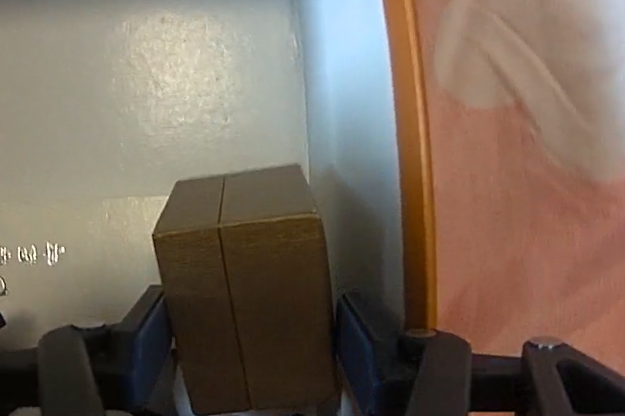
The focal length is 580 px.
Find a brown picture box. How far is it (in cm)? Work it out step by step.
Location: (238, 241)
Endpoints: (167, 304), (330, 281)
Size in the image = sqrt((330 - 167)^2 + (304 - 281)^2) = 165 px
True size ≈ 3.9 cm
Distance from the camera = focal length * true size / size in the image = 580 * 3.9 / 165 = 13.7 cm
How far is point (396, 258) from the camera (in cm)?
14.3
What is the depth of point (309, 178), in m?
0.239
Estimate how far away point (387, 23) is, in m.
0.142
